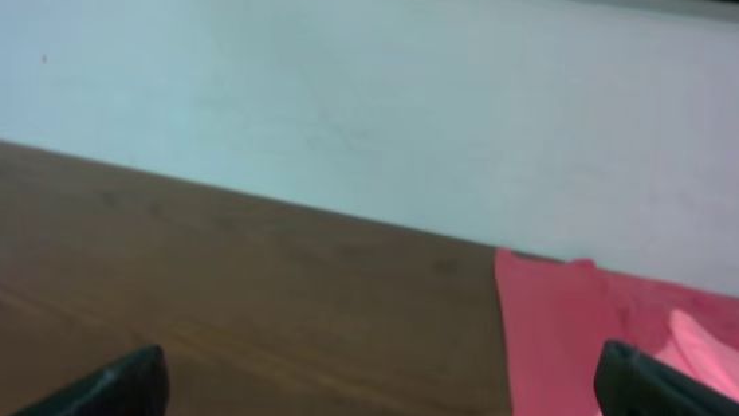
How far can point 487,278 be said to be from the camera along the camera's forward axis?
0.593 m

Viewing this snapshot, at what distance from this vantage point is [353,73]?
615 millimetres

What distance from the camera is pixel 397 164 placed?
0.654m

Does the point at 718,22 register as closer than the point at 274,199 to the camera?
Yes

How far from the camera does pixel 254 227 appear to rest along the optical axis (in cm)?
64.4

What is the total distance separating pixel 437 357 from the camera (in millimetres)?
455

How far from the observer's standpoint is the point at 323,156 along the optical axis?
0.676 m

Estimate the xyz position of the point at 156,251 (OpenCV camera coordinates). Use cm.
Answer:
(-27.5, 5.6, 56.4)

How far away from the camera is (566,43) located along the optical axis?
0.542 meters

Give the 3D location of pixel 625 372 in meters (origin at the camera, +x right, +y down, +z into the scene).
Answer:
(0.049, 0.031, 0.081)

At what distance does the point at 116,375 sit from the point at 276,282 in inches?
18.31

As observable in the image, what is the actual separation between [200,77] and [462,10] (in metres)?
0.395

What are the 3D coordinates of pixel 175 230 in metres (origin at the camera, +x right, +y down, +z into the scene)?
(-0.272, 0.031, 0.613)

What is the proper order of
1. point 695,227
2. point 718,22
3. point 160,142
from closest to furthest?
point 718,22, point 695,227, point 160,142

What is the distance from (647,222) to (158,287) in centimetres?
65.0

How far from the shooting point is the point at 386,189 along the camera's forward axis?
675 mm

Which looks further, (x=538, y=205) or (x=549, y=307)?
(x=538, y=205)

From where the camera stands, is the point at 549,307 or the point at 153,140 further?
the point at 153,140

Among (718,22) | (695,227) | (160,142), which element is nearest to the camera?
(718,22)

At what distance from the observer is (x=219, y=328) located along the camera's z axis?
1.506 feet

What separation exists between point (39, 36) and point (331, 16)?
48.9 cm

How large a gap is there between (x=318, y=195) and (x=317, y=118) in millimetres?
124

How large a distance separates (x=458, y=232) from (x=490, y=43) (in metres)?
0.277
